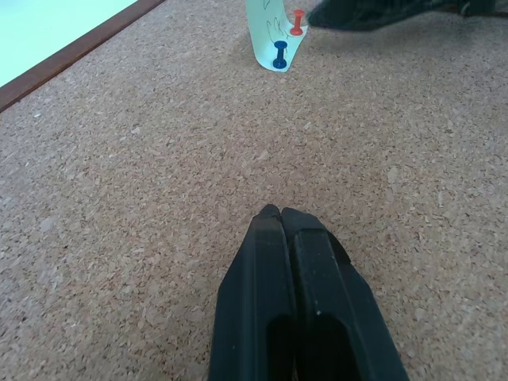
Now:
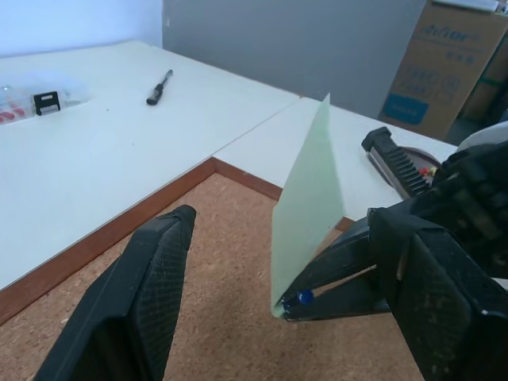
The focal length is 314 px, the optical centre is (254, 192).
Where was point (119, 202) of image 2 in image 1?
[88, 28]
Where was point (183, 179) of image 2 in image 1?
out of view
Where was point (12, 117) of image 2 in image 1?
out of view
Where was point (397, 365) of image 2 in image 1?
[408, 92]
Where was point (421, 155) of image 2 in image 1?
out of view
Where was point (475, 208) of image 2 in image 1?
moved
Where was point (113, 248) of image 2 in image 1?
[81, 58]
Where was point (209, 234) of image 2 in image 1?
[184, 29]
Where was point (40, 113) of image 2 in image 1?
out of view
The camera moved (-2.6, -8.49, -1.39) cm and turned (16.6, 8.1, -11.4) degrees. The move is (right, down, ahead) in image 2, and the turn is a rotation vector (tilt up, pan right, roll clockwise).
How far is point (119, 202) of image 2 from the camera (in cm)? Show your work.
Same point in image 1: (88, 28)
Lens distortion: small
With the camera's turn undone = (88, 28) rotated by (-16.6, -8.1, 11.4) degrees = (77, 91)
Disparity in y = 91 - 202 = -111 px
Pixels from centre = 91 - 192 = -101 px
Depth = (focal length * move down - pixels from centre * move ahead) / disparity = (314 * (-8.49) - (-101) * (-1.39)) / (-111) = (-2665.86 - 140.39) / (-111) = -2806.25 / (-111) = 25.3 cm
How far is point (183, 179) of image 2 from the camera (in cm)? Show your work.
Same point in image 1: out of view, so can't triangulate
Depth by eye ≈ 27.4 cm
